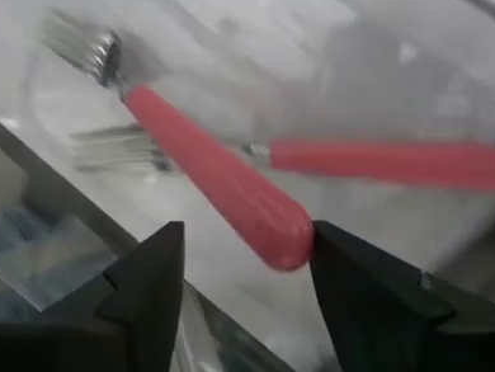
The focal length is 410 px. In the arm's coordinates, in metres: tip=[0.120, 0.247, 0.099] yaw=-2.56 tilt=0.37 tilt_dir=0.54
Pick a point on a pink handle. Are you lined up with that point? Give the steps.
Pink handle: pixel (268, 219)
Where the gripper would land: (245, 235)
Gap right in the picture ≈ 0.007 m
Gap up in the picture ≈ 0.006 m
Picture right, in the arm's axes = (cos(yaw), sin(yaw)) = (cos(-2.56), sin(-2.56)) = (-0.836, -0.549)
Picture up, in the arm's axes = (-sin(yaw), cos(yaw)) = (0.549, -0.836)
Move = gap right × picture right + gap up × picture up = 0.007 × (-0.836, -0.549) + 0.006 × (0.549, -0.836) = (-0.003, -0.009) m
New position = tip + move = (0.120, 0.247) + (-0.003, -0.009) = (0.117, 0.238) m
Length of the move = √((-0.003)² + (-0.009)²) = 0.009 m
Lined up (within 0.02 m)? 0.009 < 0.02, so yes
